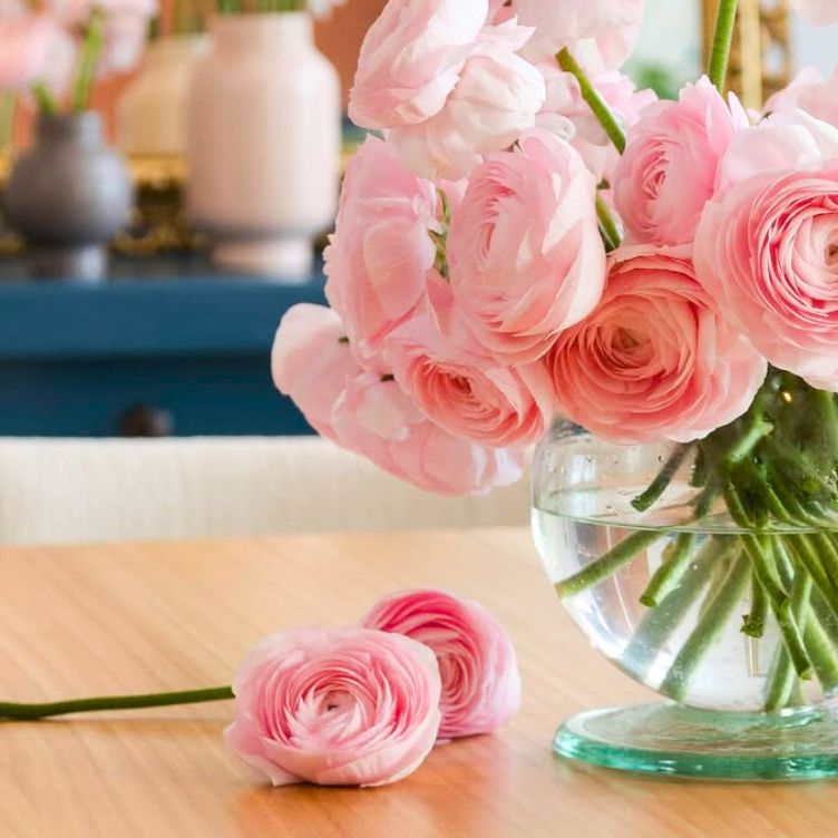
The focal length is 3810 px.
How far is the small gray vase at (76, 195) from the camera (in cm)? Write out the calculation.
Edge pixels: (67, 112), (67, 279)
Actual span ≈ 16.5 cm
Apparent span = 279 − 112 = 167 px
Distance from the camera = focal length × actual span ÷ apparent span = 3810 × 16.5 ÷ 167 = 376.4 cm
